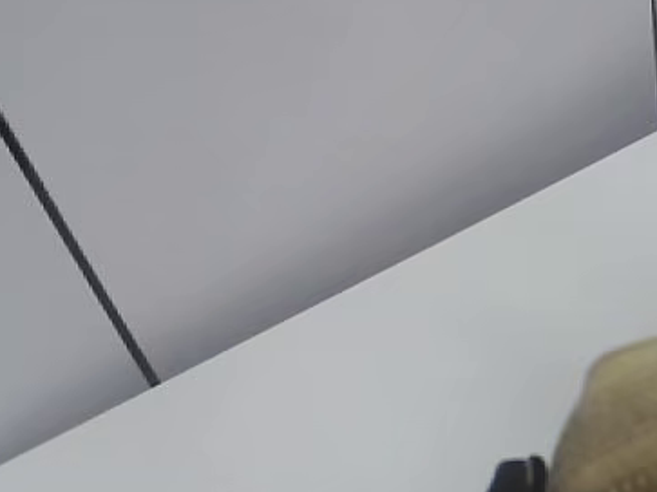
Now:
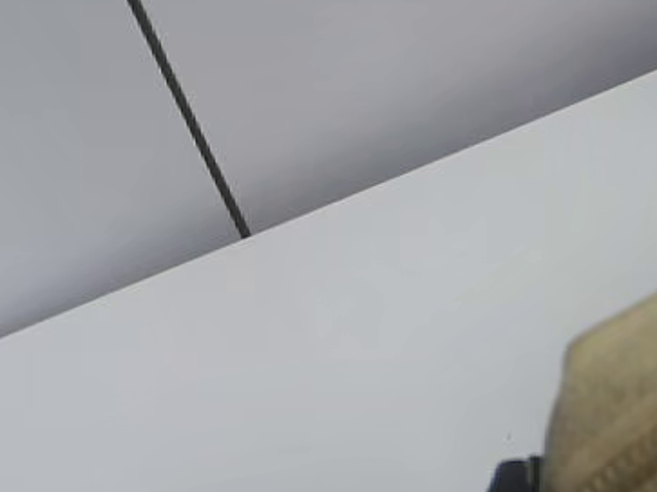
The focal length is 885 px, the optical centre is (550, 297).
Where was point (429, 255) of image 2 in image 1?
[340, 386]
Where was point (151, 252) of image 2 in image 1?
[51, 409]
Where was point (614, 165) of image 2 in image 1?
[520, 279]
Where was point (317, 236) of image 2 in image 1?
[225, 376]
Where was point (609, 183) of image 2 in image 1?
[515, 297]
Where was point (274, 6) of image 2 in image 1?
[167, 155]
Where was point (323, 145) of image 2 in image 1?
[228, 283]
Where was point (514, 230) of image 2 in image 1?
[425, 352]
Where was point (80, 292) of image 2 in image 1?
out of view
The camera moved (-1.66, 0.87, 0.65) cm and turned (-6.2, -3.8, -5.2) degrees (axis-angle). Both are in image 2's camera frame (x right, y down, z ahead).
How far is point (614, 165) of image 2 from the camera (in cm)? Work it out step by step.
Same point in image 1: (520, 279)
Lens distortion: small
With the camera's turn undone = (520, 279) rotated by (6.2, 3.8, 5.2) degrees = (585, 183)
Shift in x = 585 - 614 = -29 px
Pixels from centre = 585 - 550 = 35 px
Depth = (focal length * move right - pixels from centre * move ahead) / shift = (885 * (-1.66) - 35 * 0.65) / (-29) = (-1469.1 - 22.75) / (-29) = -1491.85 / (-29) = 51.4 cm
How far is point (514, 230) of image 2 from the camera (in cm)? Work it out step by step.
Same point in image 1: (425, 352)
Lens distortion: small
With the camera's turn undone = (425, 352) rotated by (6.2, 3.8, 5.2) degrees = (484, 247)
Shift in x = 484 - 514 = -30 px
Pixels from centre = 484 - 550 = -66 px
Depth = (focal length * move right - pixels from centre * move ahead) / shift = (885 * (-1.66) - (-66) * 0.65) / (-30) = (-1469.1 - (-42.9)) / (-30) = -1426.2 / (-30) = 47.5 cm
